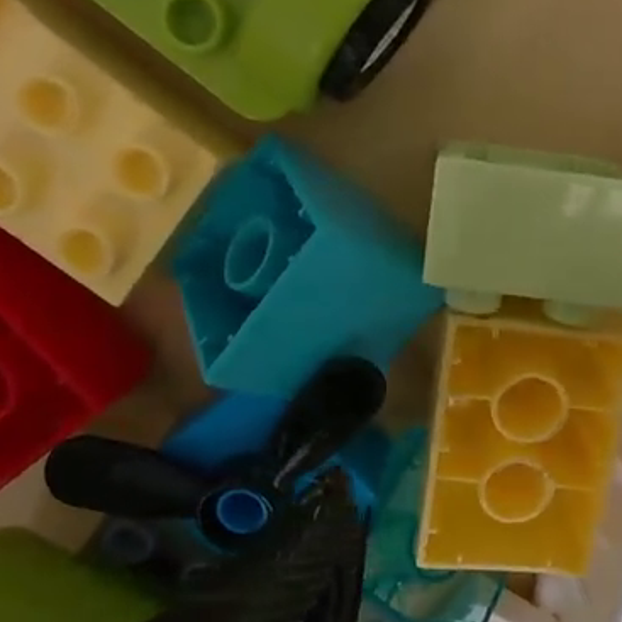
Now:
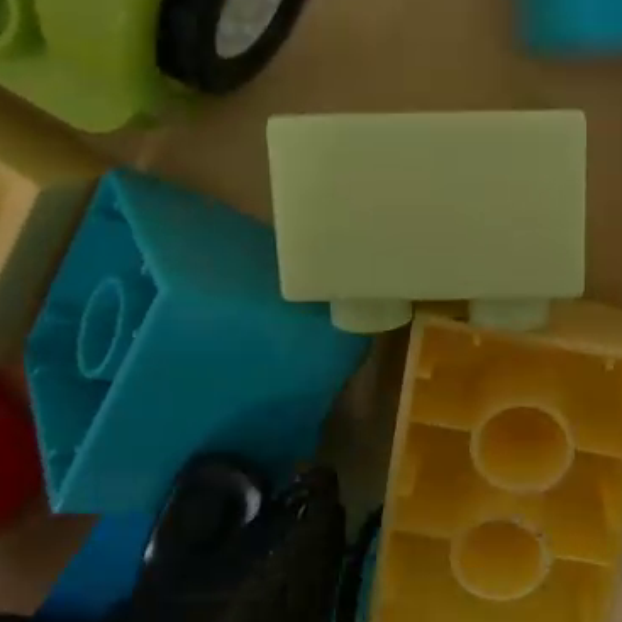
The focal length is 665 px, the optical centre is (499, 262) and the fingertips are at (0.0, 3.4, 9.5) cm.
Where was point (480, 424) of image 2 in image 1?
[498, 394]
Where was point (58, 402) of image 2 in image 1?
[206, 304]
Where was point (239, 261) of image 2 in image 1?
[359, 220]
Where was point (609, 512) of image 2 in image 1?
[590, 451]
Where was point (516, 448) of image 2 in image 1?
[523, 410]
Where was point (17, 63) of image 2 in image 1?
[205, 62]
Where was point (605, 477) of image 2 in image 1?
[586, 425]
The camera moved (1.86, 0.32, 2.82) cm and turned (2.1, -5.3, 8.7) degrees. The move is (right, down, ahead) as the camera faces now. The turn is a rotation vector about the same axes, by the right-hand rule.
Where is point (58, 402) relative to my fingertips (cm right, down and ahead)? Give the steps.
Match in image 1: (206, 304)
Lens distortion: small
Without the rotation = (206, 304) rotated by (-2.1, 5.3, -8.7) degrees = (287, 365)
Disparity in x = 287 − 58 = 229 px
Pixels from centre = 287 − 499 = -212 px
Depth = (focal length × move right − pixels from centre × move ahead) ÷ disparity = (665 × 1.86 − (-212) × 2.82) ÷ 229 = (1236.9 − (-597.84)) ÷ 229 = 1834.74 ÷ 229 = 8.0 cm
Right of the camera = (x − centre x) × depth ÷ focal length = (58 − 499) × 8.0 ÷ 665 = -5.3 cm
Down from the camera = (y − centre y) × depth ÷ focal length = (402 − 262) × 8.0 ÷ 665 = 1.7 cm
From the fingertips = (right, down, depth) − fingertips = (-5.3, 1.7, 8.0) − (0.0, 3.4, 9.5) = (-5.3, -1.7, -1.5) cm
Between the fingers? no
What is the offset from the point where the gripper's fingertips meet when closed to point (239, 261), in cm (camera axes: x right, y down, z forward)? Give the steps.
Match in image 1: (359, 220)
Lens distortion: small
Without the rotation = (359, 220) rotated by (-2.1, 5.3, -8.7) degrees = (419, 261)
Disparity in x = 419 − 239 = 180 px
Pixels from centre = 419 − 499 = -80 px
Depth = (focal length × move right − pixels from centre × move ahead) ÷ disparity = (665 × 1.86 − (-80) × 2.82) ÷ 180 = (1236.9 − (-225.6)) ÷ 180 = 1462.5 ÷ 180 = 8.1 cm
Right of the camera = (x − centre x) × depth ÷ focal length = (239 − 499) × 8.1 ÷ 665 = -3.2 cm
Down from the camera = (y − centre y) × depth ÷ focal length = (261 − 262) × 8.1 ÷ 665 = 0.0 cm
From the fingertips = (right, down, depth) − fingertips = (-3.2, 0.0, 8.1) − (0.0, 3.4, 9.5) = (-3.2, -3.4, -1.4) cm
Between the fingers? no
